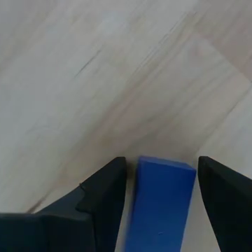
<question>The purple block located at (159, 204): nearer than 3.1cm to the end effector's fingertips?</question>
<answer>yes</answer>
